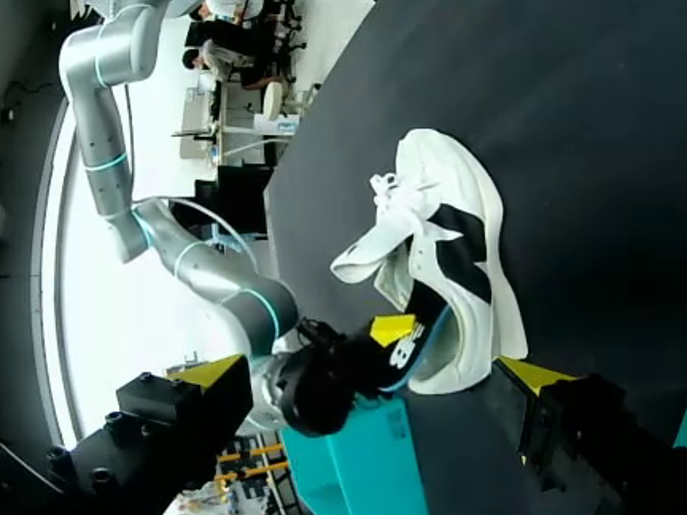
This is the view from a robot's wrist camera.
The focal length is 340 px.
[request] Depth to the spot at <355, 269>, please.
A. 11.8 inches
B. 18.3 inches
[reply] A
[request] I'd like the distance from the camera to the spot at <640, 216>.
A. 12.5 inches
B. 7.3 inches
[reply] B
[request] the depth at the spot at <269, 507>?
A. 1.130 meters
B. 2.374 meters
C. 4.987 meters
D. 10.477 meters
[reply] B
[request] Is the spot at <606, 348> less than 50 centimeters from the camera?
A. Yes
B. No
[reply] A
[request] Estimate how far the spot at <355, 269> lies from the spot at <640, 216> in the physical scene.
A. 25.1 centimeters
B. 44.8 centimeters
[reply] A
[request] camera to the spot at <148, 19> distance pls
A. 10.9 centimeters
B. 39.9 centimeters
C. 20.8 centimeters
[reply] B
